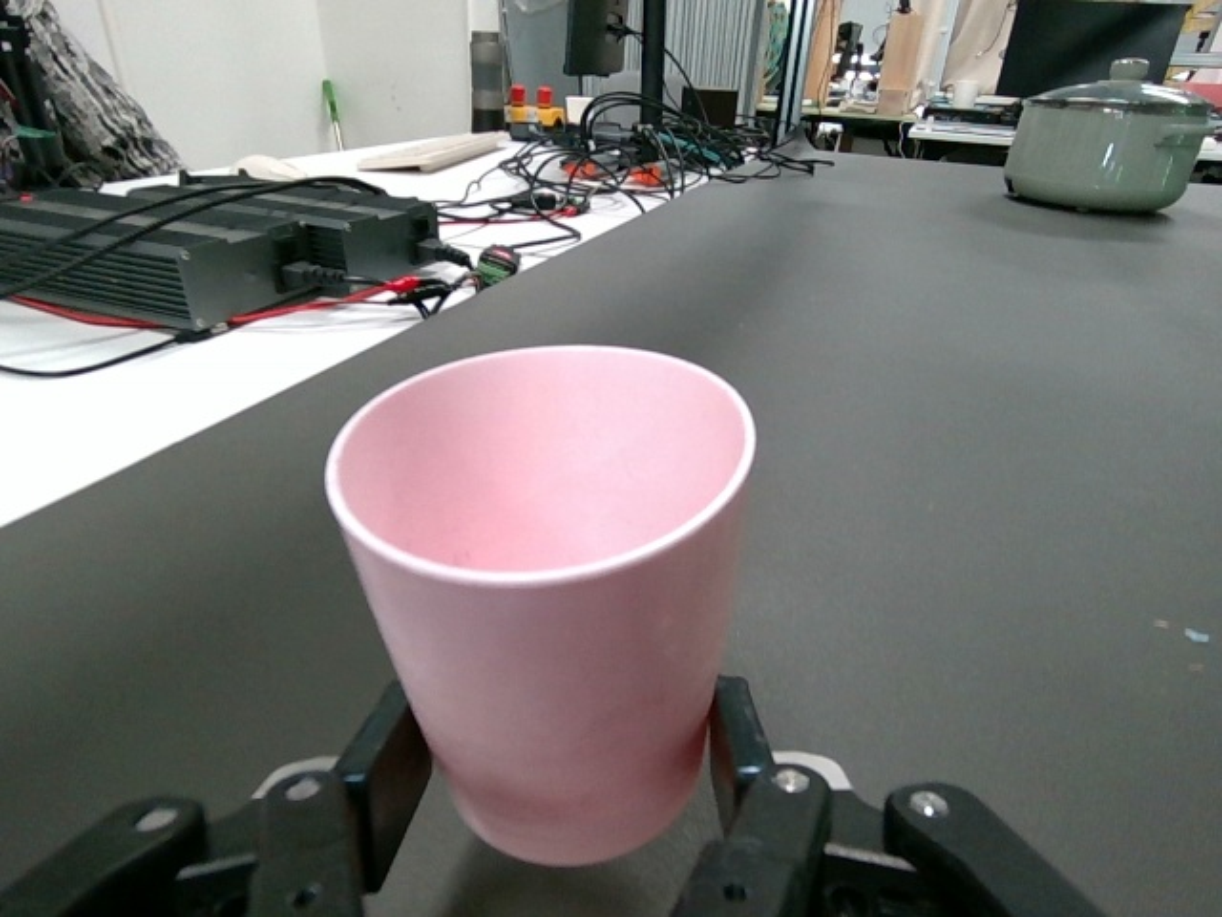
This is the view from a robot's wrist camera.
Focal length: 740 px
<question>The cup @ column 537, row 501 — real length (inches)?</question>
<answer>3.8</answer>
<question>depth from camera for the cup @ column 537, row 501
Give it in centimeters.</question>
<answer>16.1</answer>
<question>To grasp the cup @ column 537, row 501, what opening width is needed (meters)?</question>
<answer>0.057</answer>
